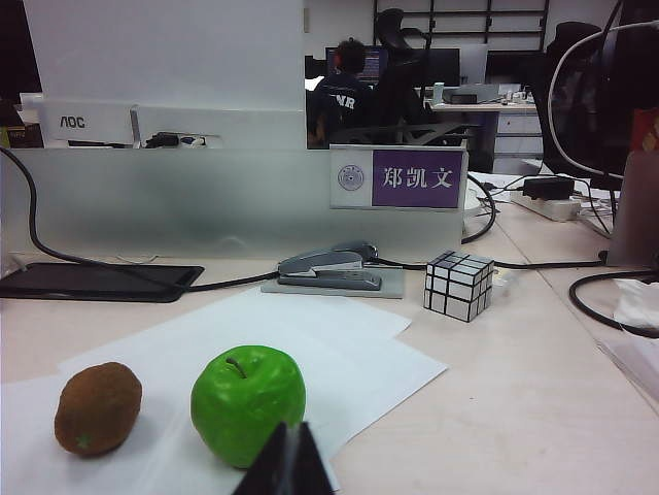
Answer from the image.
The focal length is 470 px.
Between the black tablet at pixel <98, 282> and the spot at <510, 132>, the nearer to the camera turns out to be the black tablet at pixel <98, 282>.
Relative to the camera, the purple nameplate at pixel <401, 178> sits at a depth of 0.643 m.
Out of the spot at <70, 26> and the grey stapler at pixel <330, 270>, closest to the camera is the grey stapler at pixel <330, 270>.
Measured from the camera, the spot at <360, 22> sits behind the spot at <200, 77> by 4.716 m.
In this image, the depth of the small white-green cube at pixel <458, 286> is roughly 0.517 m.
Between the spot at <558, 389> and the spot at <103, 138>, the one that comes first in depth is the spot at <558, 389>.
distance from the black tablet at pixel <98, 282> to the purple nameplate at pixel <401, 178> is roughly 0.427 m
The distance from the camera to the spot at <639, 401> is 0.393 m.
